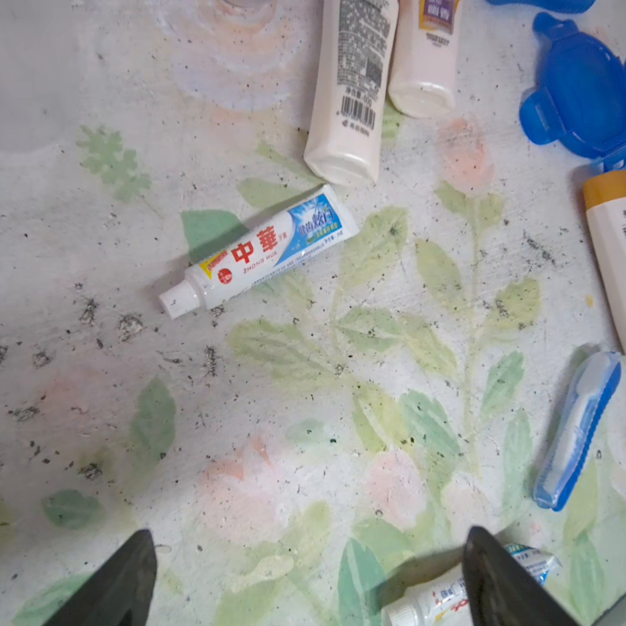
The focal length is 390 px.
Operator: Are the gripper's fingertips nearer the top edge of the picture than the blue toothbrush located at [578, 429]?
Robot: No.
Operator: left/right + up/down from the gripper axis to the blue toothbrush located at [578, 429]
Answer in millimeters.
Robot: Move the gripper 157 mm to the right and 63 mm down.
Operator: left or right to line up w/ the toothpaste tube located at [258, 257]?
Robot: Hmm, left.
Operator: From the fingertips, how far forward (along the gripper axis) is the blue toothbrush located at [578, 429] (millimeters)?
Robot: 119 mm or so.
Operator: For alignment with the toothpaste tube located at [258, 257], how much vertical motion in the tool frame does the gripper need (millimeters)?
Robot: Shift 39 mm up to line up.
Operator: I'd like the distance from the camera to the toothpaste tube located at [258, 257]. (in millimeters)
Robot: 171 mm.
